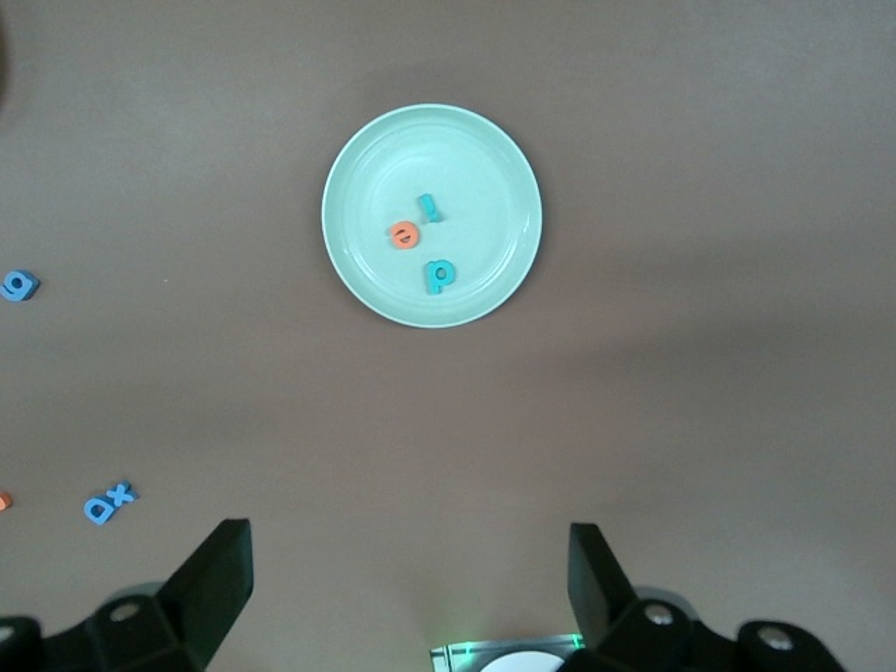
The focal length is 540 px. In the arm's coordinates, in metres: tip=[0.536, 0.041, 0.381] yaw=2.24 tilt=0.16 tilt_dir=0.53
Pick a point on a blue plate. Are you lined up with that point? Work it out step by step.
Blue plate: pixel (443, 153)
Spot straight below the gripper: (445, 293)
Gap right in the picture: about 0.000 m
Gap up in the picture: about 0.129 m
Picture right, in the arm's axes = (cos(yaw), sin(yaw)) = (cos(2.24), sin(2.24)) = (-0.620, 0.784)
Picture up, in the arm's axes = (-sin(yaw), cos(yaw)) = (-0.784, -0.620)
Move = gap right * picture right + gap up * picture up = 0.000 * (-0.620, 0.784) + 0.129 * (-0.784, -0.620) = (-0.101, -0.080) m
Target = tip + move = (0.536, 0.041) + (-0.101, -0.080) = (0.435, -0.039) m
Distance to move = sqrt((-0.101)^2 + (-0.080)^2) = 0.129 m
Lined up (within 0.02 m)? 0.129 >= 0.02, so no
